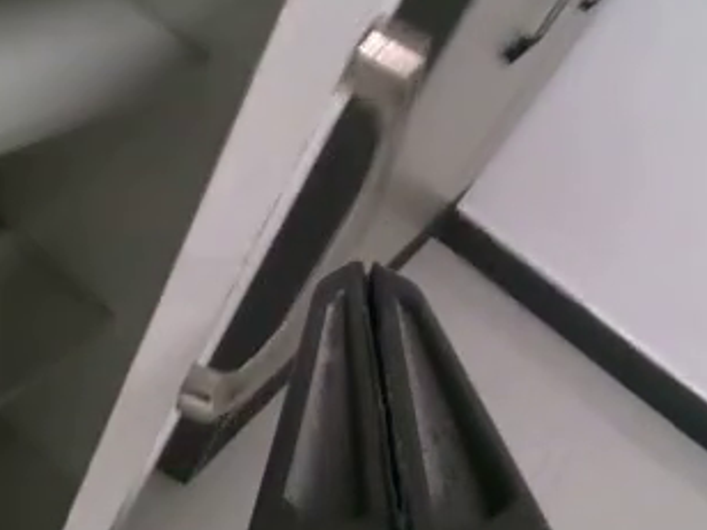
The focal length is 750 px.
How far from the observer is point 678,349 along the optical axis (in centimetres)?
127.1

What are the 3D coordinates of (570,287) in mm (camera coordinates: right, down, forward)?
(383, 42, 1366)

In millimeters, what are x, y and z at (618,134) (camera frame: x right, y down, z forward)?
(463, -229, 1368)

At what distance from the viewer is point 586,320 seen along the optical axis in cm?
131.3

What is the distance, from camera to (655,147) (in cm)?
135.9

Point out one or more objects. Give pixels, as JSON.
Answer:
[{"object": "handle", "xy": [356, 212]}]

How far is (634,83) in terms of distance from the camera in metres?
1.319

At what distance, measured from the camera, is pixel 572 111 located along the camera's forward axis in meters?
1.359

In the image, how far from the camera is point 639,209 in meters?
1.395

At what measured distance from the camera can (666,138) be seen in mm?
1345

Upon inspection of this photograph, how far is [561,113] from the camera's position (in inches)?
53.49
